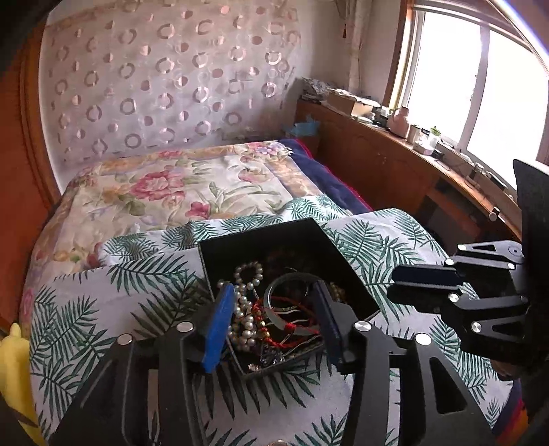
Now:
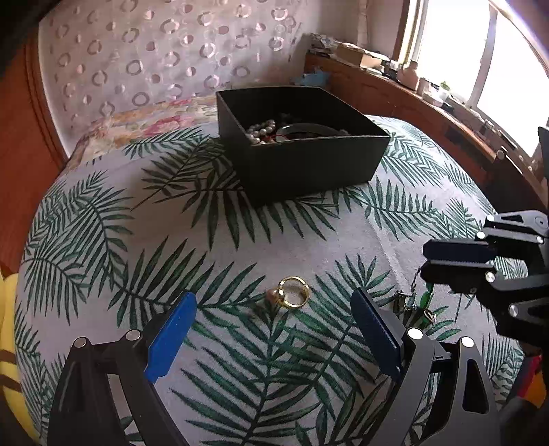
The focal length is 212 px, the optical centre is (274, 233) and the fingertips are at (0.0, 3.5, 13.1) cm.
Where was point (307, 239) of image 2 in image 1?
[290, 408]
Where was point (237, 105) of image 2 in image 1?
[219, 251]
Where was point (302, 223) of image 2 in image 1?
[286, 395]
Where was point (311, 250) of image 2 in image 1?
[293, 417]
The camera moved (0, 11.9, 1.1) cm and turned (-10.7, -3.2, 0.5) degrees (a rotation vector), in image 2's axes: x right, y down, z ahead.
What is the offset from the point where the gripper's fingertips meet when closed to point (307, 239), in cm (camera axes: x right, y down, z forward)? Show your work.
Same point in image 1: (290, 408)
Lens distortion: too large to triangulate
Depth by eye ≈ 14.9 cm
Right of the camera = (x - centre x) * depth / focal length = (307 - 274) * 14.9 / 212 = 2.3 cm
Down from the camera = (y - centre y) * depth / focal length = (239 - 233) * 14.9 / 212 = 0.4 cm
From the fingertips = (right, down, depth) - fingertips = (2.3, 0.4, 14.9) - (0.0, 3.5, 13.1) = (2.3, -3.1, 1.8) cm
Between the fingers? no
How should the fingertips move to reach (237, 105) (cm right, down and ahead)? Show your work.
Same point in image 1: (219, 251)
Lens distortion: too large to triangulate
Depth by eye ≈ 19.5 cm
Right of the camera ≈ -3.9 cm
Down from the camera ≈ -13.8 cm
From the fingertips = (right, down, depth) - fingertips = (-3.9, -13.8, 19.5) - (0.0, 3.5, 13.1) = (-3.9, -17.3, 6.4) cm
Between the fingers? no
